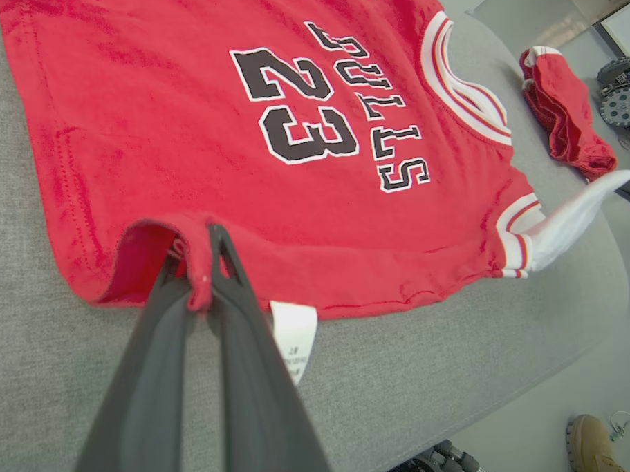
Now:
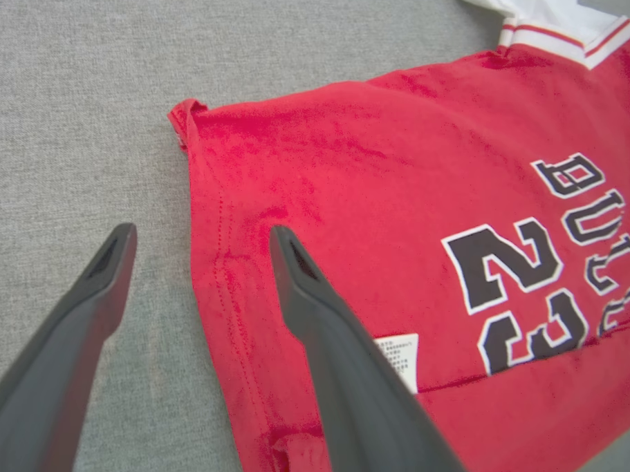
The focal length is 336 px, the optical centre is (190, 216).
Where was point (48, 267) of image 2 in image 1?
out of view
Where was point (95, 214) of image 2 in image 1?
out of view
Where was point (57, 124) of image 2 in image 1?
out of view
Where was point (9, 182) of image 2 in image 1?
out of view
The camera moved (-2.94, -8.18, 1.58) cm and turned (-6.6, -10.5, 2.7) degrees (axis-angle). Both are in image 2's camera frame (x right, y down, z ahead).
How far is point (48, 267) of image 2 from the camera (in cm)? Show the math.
Same point in image 1: out of view, so can't triangulate
Depth: about 15.4 cm
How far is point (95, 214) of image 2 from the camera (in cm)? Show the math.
Same point in image 1: out of view, so can't triangulate
Depth: about 16.3 cm
